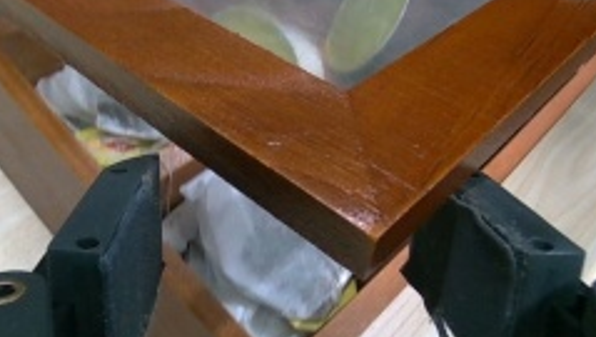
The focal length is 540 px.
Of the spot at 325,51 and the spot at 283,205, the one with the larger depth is the spot at 325,51.
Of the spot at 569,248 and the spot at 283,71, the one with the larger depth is the spot at 283,71.
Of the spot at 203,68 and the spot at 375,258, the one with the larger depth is the spot at 203,68.
